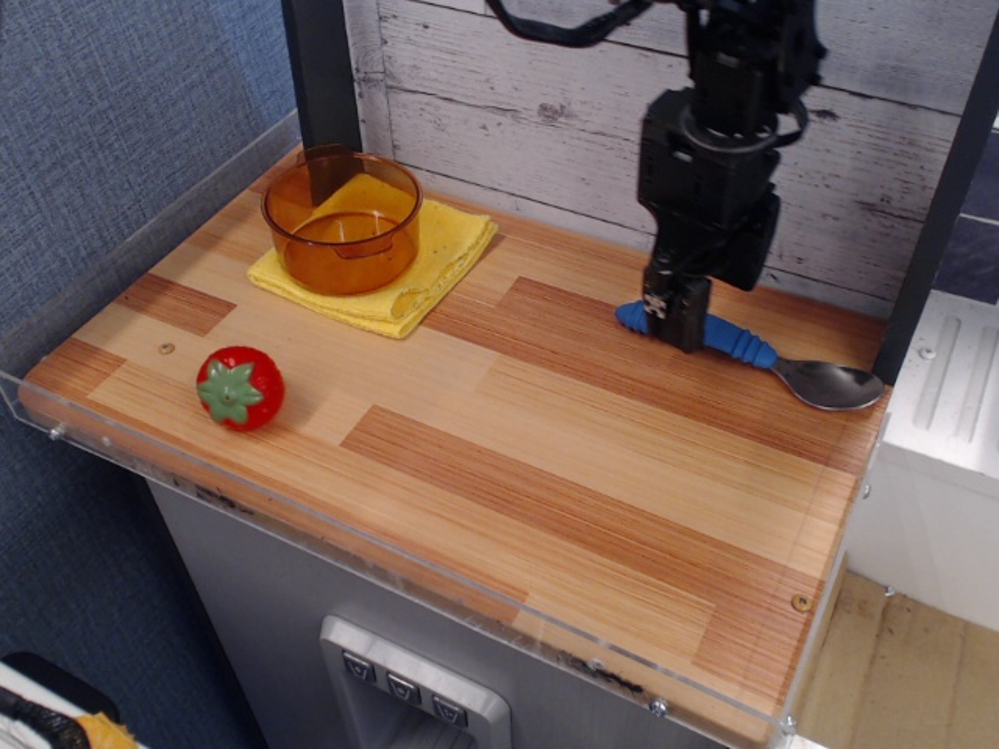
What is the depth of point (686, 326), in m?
0.43
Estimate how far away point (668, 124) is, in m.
0.40
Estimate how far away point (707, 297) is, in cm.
42.8
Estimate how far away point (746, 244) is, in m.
0.47
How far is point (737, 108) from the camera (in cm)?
37.8
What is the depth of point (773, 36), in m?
0.38
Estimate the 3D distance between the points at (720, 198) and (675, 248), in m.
0.03
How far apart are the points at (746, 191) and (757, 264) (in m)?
0.07
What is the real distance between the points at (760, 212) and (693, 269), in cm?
5.3
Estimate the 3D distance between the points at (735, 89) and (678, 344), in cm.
12.9
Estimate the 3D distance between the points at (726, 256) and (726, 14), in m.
0.16
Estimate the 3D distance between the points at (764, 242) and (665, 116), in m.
0.09
